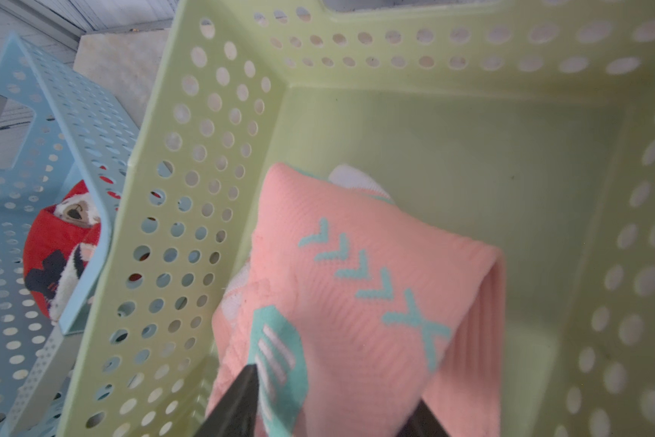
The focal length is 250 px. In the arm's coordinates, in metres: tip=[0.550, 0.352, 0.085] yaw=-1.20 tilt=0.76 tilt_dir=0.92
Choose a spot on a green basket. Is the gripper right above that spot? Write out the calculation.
Green basket: pixel (509, 109)
Going straight down, the gripper lands at: (323, 369)
Offset right in the image ~ 0.076 m
Offset up in the image ~ 0.110 m
Image right, in the arm's axes = (cos(yaw), sin(yaw)) = (cos(-1.20), sin(-1.20)) = (0.362, -0.932)
Image up, in the arm's axes = (-sin(yaw), cos(yaw)) = (0.932, 0.362)
Move = offset right * image right + offset up * image up = 0.076 * (0.362, -0.932) + 0.110 * (0.932, 0.362) = (0.130, -0.031) m
New position = tip + move = (0.550, 0.352) + (0.130, -0.031) = (0.680, 0.321) m
Length of the move = sqrt(0.130**2 + (-0.031)**2) = 0.134 m
Lined up (within 0.02 m)? 0.134 >= 0.02, so no
